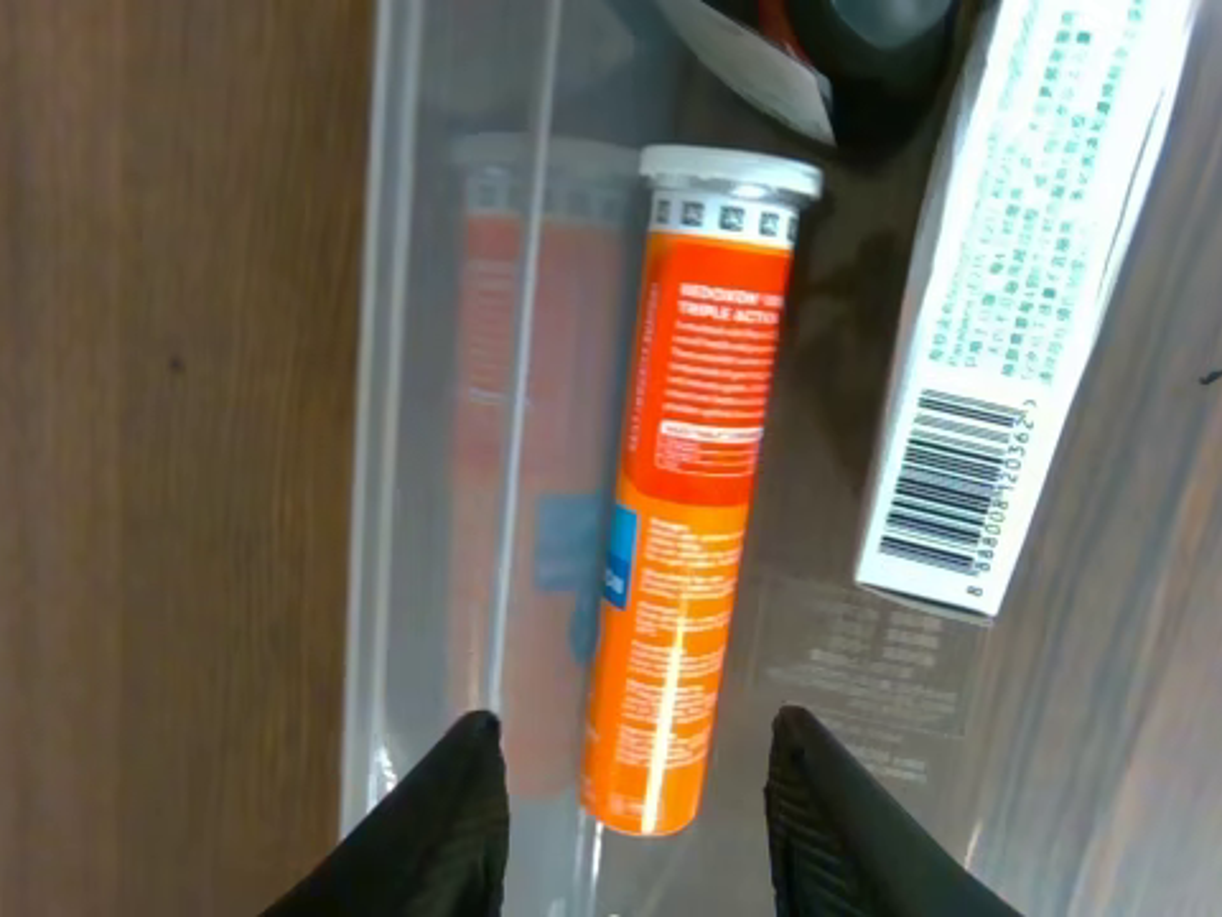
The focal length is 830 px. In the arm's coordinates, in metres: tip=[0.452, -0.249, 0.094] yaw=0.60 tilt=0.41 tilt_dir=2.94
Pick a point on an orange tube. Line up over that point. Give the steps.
Orange tube: at (691, 485)
Where the gripper would land: (767, 544)
Gap right in the picture ~ -0.010 m
Gap up in the picture ~ 0.019 m
Picture right, in the arm's axes = (cos(yaw), sin(yaw)) = (cos(0.60), sin(0.60)) = (0.825, 0.565)
Picture up, in the arm's axes = (-sin(yaw), cos(yaw)) = (-0.565, 0.825)
Move = gap right * picture right + gap up * picture up = -0.010 * (0.825, 0.565) + 0.019 * (-0.565, 0.825) = (-0.019, 0.010) m
Goal = tip + move = (0.452, -0.249) + (-0.019, 0.010) = (0.433, -0.239) m
Distance to move = sqrt((-0.019)**2 + 0.010**2) = 0.021 m
Lined up to begin with (within 0.02 m)? 0.021 >= 0.02, so no
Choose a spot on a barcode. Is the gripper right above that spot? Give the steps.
Barcode: at (953, 482)
Where the gripper would land: (767, 544)
Gap right in the picture ~ 0.035 m
Gap up in the picture ~ 0.026 m
Picture right, in the arm's axes = (cos(yaw), sin(yaw)) = (cos(0.60), sin(0.60)) = (0.825, 0.565)
Picture up, in the arm's axes = (-sin(yaw), cos(yaw)) = (-0.565, 0.825)
Move = gap right * picture right + gap up * picture up = 0.035 * (0.825, 0.565) + 0.026 * (-0.565, 0.825) = (0.014, 0.041) m
Goal = tip + move = (0.452, -0.249) + (0.014, 0.041) = (0.466, -0.208) m
Distance to move = sqrt(0.014**2 + 0.041**2) = 0.043 m
Lined up (within 0.02 m)? 0.043 >= 0.02, so no
